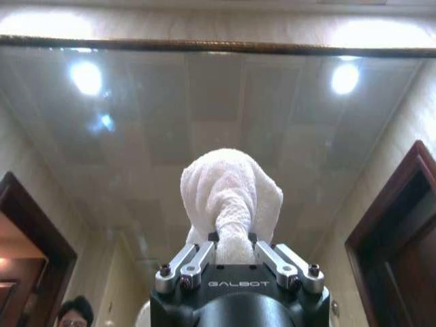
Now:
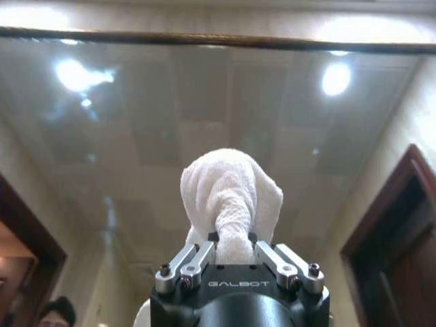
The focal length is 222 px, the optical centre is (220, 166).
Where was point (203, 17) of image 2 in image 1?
[220, 22]
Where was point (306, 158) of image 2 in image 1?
[313, 155]
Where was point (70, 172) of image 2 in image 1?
[81, 173]
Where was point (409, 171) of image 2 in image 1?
[415, 166]
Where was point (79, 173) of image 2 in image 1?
[90, 174]
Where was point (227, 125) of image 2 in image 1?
[238, 124]
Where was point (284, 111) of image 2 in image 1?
[294, 110]
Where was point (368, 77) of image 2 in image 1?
[376, 76]
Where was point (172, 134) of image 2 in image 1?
[183, 134]
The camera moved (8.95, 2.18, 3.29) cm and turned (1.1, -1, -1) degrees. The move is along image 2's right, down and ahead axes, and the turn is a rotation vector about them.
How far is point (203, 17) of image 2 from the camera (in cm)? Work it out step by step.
Match in image 1: (220, 22)
Lens distortion: small, but non-square pixels can throw off triangulation
Depth ≈ 84.5 cm
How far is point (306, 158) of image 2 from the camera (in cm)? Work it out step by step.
Match in image 1: (313, 155)
Lens distortion: small
Without the rotation = (313, 155) rotated by (-1.1, 1, 1) degrees = (318, 161)
Disparity in x = 318 − 306 = 12 px
Pixels from centre = 318 − 220 = 98 px
Depth = (focal length × move right − pixels from centre × move ahead) ÷ disparity = (222 × 8.95 − 98 × 3.29) ÷ 12 = (1986.9 − 322.42) ÷ 12 = 1664.48 ÷ 12 = 138.7 cm
